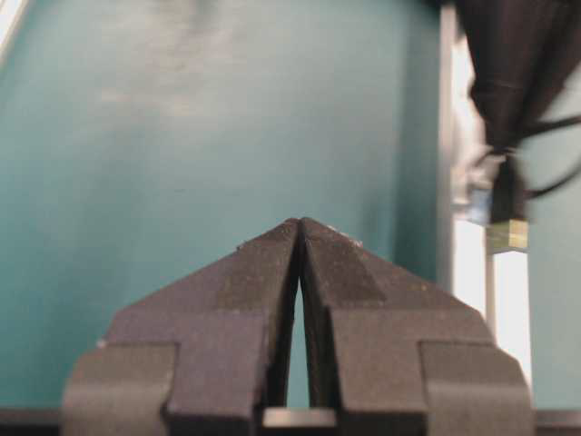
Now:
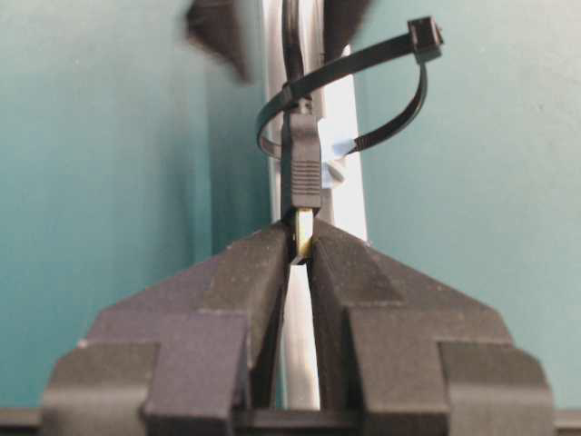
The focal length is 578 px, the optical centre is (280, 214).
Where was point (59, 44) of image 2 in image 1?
[293, 110]
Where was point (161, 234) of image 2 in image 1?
hidden
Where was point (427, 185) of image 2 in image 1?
[555, 249]
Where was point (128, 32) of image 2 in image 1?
[342, 110]
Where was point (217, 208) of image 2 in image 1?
[397, 239]
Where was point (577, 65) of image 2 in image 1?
out of view
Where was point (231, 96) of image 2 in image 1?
[413, 164]
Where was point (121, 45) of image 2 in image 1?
[336, 118]
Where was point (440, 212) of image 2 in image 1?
[565, 270]
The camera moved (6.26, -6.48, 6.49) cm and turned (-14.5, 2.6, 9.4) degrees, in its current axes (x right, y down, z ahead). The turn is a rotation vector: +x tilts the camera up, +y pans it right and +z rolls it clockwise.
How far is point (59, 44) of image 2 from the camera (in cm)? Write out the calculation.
In image 1: (293, 110)
Lens distortion: small
Without the rotation = (293, 110) rotated by (14.5, -2.6, -9.4) degrees = (235, -50)
Parallax in x = 235 - 59 = 176 px
Pixels from centre = 235 - 280 = -45 px
Depth = (focal length * move right - pixels from centre * move ahead) / parallax = (578 * 6.26 - (-45) * 6.49) / 176 = (3618.28 - (-292.05)) / 176 = 3910.33 / 176 = 22.2 cm
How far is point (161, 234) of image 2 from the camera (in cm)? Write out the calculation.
In image 1: hidden, so can't triangulate
Depth by eye ~ 20.8 cm
